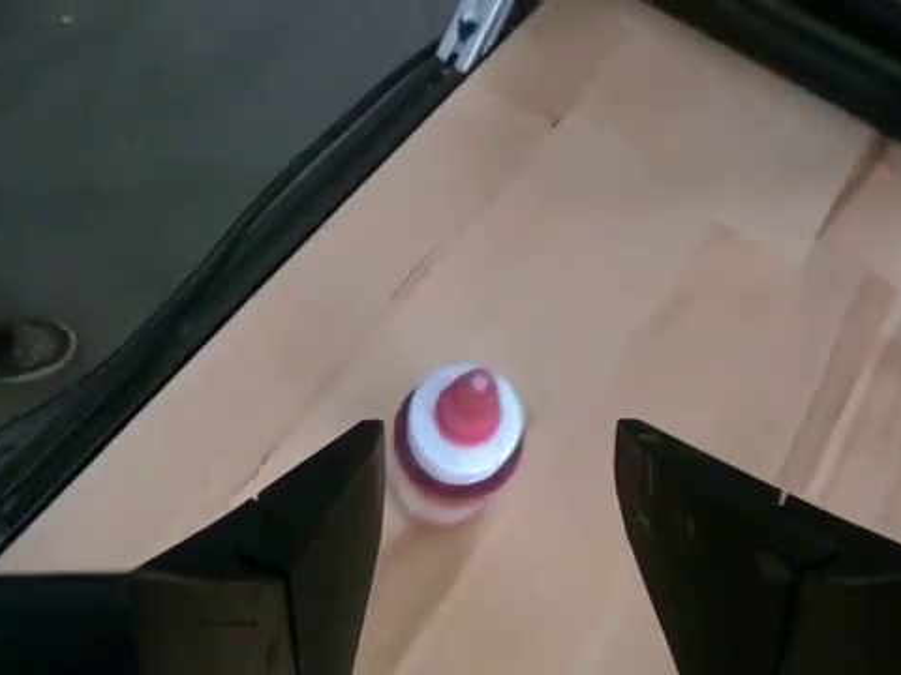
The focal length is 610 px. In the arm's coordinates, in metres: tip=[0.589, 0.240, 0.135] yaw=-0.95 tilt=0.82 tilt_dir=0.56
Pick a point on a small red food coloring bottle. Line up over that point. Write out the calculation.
Small red food coloring bottle: at (458, 435)
Spot straight below the gripper: (481, 491)
Offset right in the image ≈ -0.007 m
Offset up in the image ≈ 0.009 m
Image right, in the arm's axes = (cos(yaw), sin(yaw)) = (cos(-0.95), sin(-0.95)) = (0.582, -0.813)
Image up, in the arm's axes = (-sin(yaw), cos(yaw)) = (0.813, 0.582)
Move = offset right × image right + offset up × image up = -0.007 × (0.582, -0.813) + 0.009 × (0.813, 0.582) = (0.003, 0.011) m
New position = tip + move = (0.589, 0.240) + (0.003, 0.011) = (0.592, 0.251) m
Distance to move = √(0.003² + 0.011²) = 0.011 m
Lined up to begin with (within 0.02 m)? 0.011 < 0.02, so yes
